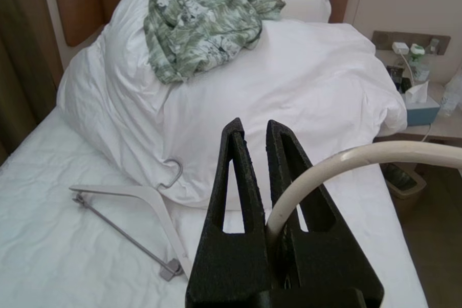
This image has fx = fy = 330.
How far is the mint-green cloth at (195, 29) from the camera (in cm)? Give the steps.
Real span ≈ 30.8 cm
Edges: (143, 25), (259, 36)
Span in the image = √((259 - 143)² + (36 - 25)²) = 117 px
Depth = focal length × real span / span in the image = 330 × 30.8 / 117 = 86.9 cm
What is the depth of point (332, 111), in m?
0.913
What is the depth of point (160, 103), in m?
0.864
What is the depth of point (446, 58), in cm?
156.3
